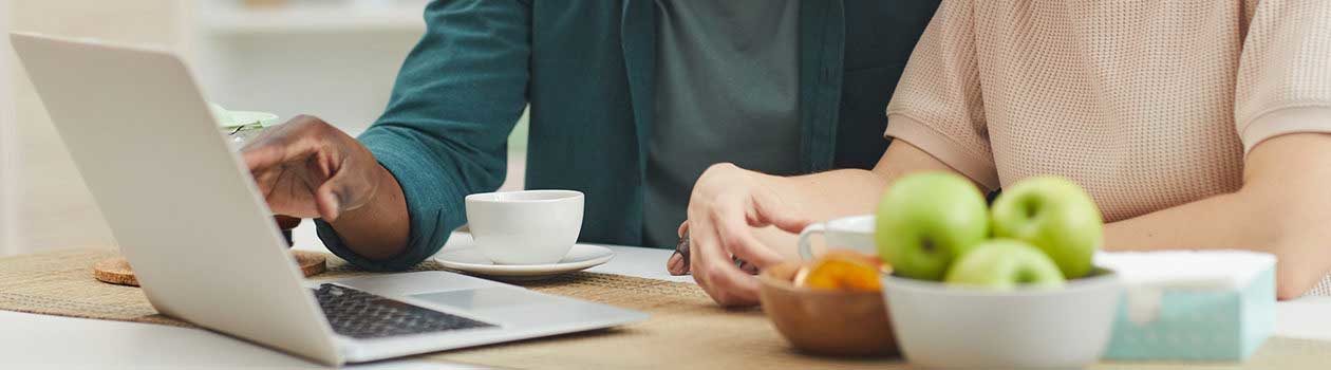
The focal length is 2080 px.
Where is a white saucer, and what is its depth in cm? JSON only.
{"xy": [487, 267], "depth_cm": 191.1}
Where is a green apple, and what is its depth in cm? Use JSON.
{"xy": [1005, 266], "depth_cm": 131.1}
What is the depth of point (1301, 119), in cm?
182.8
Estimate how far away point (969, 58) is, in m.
2.252
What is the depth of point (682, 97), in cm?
253.3
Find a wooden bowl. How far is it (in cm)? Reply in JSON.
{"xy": [825, 316], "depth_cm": 144.4}
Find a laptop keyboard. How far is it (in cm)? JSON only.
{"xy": [382, 314], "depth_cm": 164.5}
